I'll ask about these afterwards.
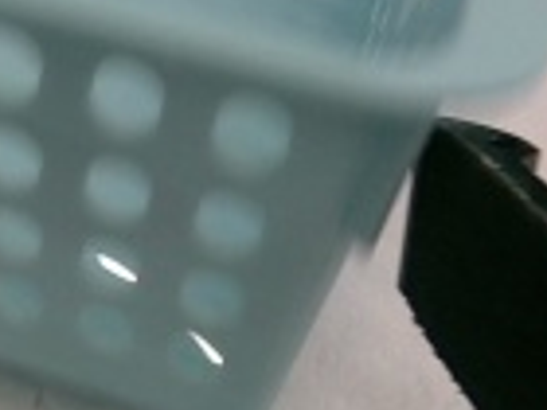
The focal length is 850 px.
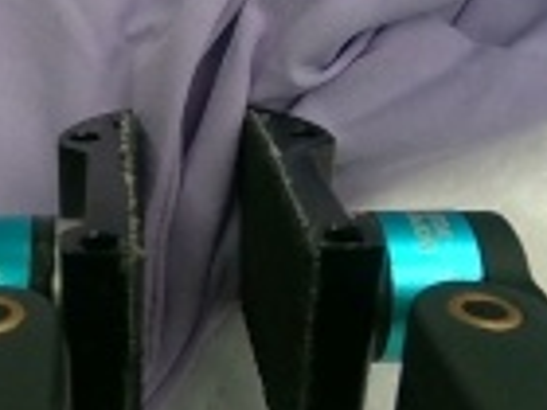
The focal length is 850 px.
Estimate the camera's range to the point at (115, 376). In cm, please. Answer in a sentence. In camera coordinates, the point at (115, 376) has a depth of 7.3 cm.
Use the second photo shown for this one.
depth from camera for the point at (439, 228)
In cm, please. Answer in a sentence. Looking through the camera, the point at (439, 228) is about 8.3 cm away.
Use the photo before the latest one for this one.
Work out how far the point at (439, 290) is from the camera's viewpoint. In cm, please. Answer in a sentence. Looking through the camera, the point at (439, 290) is about 10.2 cm away.
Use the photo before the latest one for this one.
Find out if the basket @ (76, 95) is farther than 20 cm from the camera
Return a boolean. False
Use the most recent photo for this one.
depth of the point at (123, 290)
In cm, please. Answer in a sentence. Seen from the camera, the point at (123, 290) lies at a depth of 7.2 cm.
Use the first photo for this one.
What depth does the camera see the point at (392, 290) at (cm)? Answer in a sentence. Along the camera's viewing axis, the point at (392, 290) is 19.1 cm out.
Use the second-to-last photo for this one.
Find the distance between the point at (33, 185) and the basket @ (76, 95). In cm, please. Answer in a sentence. The actual distance between the point at (33, 185) and the basket @ (76, 95) is close to 1.7 cm.
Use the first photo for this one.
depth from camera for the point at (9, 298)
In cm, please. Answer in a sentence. The distance between the lens and the point at (9, 298) is 13.1 cm.
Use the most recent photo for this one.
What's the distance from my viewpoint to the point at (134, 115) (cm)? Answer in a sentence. Along the camera's viewing axis, the point at (134, 115) is 10.6 cm out.
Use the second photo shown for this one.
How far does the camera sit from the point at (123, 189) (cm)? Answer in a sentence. By my estimate, the point at (123, 189) is 8.2 cm from the camera.
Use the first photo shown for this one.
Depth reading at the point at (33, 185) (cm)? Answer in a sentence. The camera sees the point at (33, 185) at a depth of 10.9 cm.
